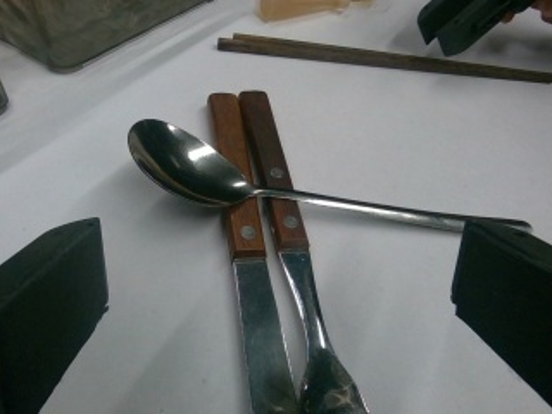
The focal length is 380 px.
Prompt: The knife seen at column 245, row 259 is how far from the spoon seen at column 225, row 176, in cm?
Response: 3.5 centimeters

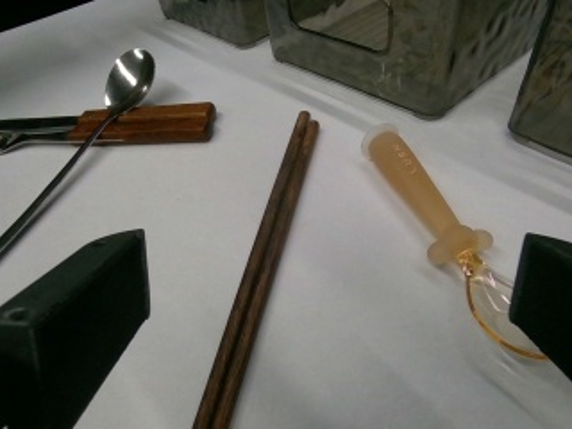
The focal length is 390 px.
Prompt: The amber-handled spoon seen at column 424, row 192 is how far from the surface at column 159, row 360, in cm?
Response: 12.9 centimeters

